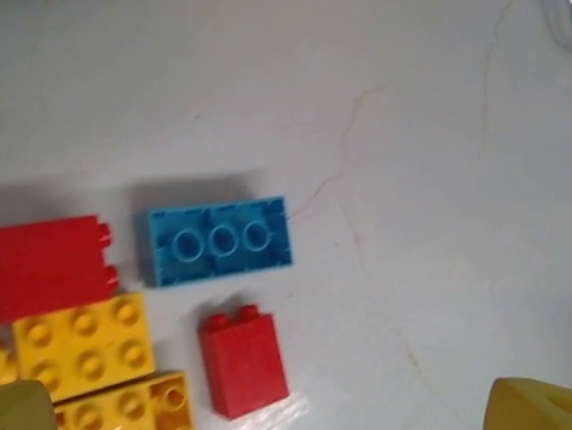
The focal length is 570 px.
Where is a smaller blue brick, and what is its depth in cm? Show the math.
Position in the image: (206, 242)
Edge pixels: (214, 204), (224, 275)
Size in pixels = sqrt((224 - 214)**2 + (275 - 204)**2) = 72 px
True size ~ 3.1 cm
Depth = focal length * true size / size in pixels = 570 * 3.1 / 72 = 24.5 cm
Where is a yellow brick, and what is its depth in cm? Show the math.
Position in the image: (88, 350)
Edge pixels: (19, 365), (148, 334)
Size in pixels = sqrt((148 - 19)**2 + (365 - 334)**2) = 133 px
True size ~ 4.7 cm
Depth = focal length * true size / size in pixels = 570 * 4.7 / 133 = 20.1 cm
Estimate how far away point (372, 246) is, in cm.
30.5
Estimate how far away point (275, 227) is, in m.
0.25
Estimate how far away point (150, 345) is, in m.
0.22
